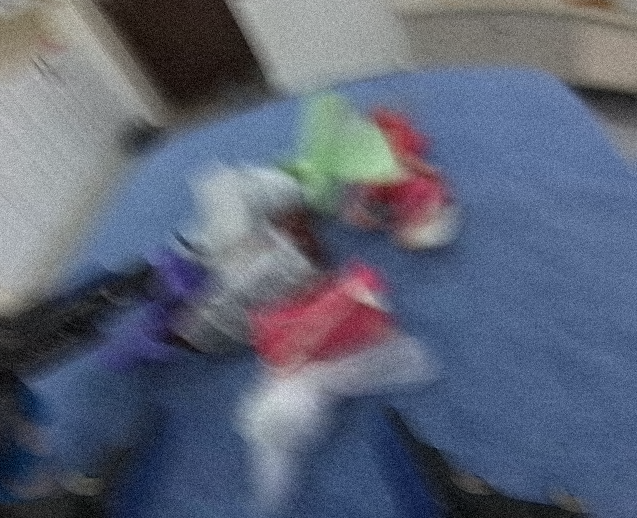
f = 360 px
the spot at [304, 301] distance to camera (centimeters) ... 16.9
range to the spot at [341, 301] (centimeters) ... 15.9
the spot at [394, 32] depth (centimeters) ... 124.5
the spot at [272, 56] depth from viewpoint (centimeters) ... 142.8
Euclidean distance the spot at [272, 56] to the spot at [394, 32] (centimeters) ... 53.6
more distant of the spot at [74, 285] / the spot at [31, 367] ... spot at [74, 285]
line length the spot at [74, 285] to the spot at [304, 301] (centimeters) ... 16.7
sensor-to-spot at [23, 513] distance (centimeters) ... 4.4
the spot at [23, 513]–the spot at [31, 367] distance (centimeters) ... 8.2
